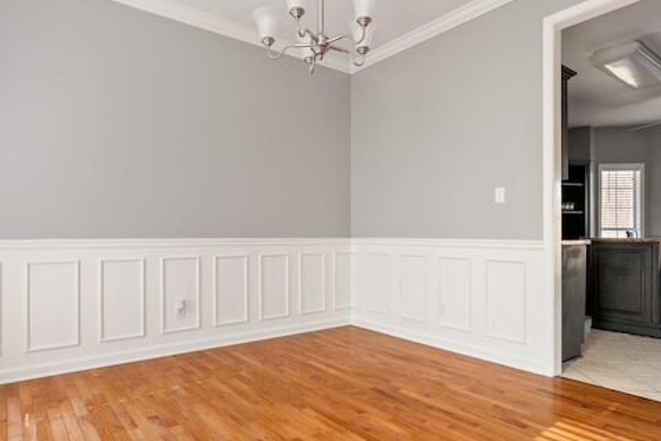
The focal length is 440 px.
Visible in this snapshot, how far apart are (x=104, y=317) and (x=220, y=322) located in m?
0.96

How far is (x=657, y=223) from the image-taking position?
7.89 meters

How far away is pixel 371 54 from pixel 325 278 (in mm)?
2379

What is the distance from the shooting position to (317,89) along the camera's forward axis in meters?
4.65

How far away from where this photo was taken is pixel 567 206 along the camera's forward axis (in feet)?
17.2

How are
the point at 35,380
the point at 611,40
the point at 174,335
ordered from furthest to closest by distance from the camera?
1. the point at 611,40
2. the point at 174,335
3. the point at 35,380

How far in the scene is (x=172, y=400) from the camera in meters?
2.61

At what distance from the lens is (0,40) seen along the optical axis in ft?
9.69

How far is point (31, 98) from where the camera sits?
9.98 feet

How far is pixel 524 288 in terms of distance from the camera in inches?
130

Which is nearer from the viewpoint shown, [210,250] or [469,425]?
[469,425]

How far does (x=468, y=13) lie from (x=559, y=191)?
5.46ft

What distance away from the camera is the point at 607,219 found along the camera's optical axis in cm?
796

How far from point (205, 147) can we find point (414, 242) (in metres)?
2.10

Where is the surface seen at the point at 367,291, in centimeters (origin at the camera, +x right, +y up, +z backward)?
(39, -75, -469)

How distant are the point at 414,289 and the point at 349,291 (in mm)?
909

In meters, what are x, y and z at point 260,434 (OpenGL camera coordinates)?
(-0.35, -1.07, -2.17)

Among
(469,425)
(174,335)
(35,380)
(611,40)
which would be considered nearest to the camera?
(469,425)

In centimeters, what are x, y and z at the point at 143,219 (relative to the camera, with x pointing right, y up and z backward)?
(-151, 1, -350)

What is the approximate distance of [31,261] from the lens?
3004mm

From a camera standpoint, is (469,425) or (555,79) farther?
(555,79)

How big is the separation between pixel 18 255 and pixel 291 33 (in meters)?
2.94
